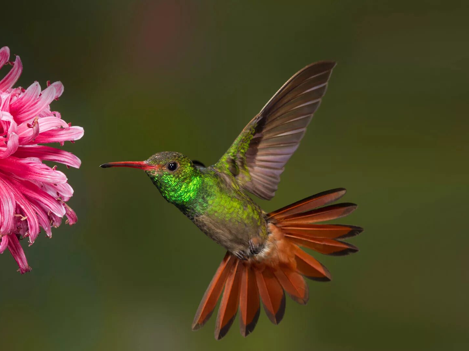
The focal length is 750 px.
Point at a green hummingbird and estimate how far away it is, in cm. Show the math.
Location: (245, 220)
Endpoints: (243, 334), (299, 71)
Apparent size = sqrt((299 - 243)^2 + (334 - 71)^2) = 269 px
Real size ≈ 11.5 cm
Distance from the camera = focal length * real size / apparent size = 750 * 11.5 / 269 = 32.1 cm
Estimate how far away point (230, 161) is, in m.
0.322
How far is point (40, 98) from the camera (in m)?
0.252
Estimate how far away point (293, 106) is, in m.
0.312
